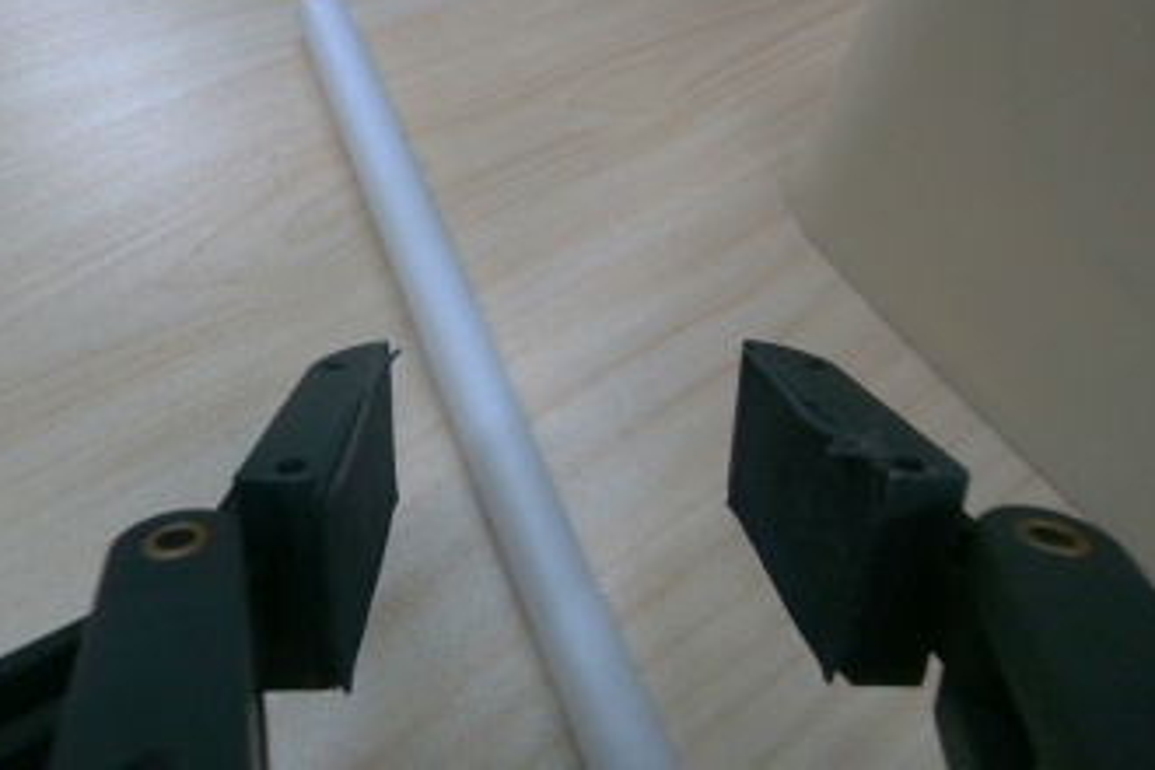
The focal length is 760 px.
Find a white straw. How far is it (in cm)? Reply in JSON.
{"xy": [607, 705], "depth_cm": 11.8}
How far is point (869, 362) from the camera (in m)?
0.153
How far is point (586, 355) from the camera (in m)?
0.150
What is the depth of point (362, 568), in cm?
8.3
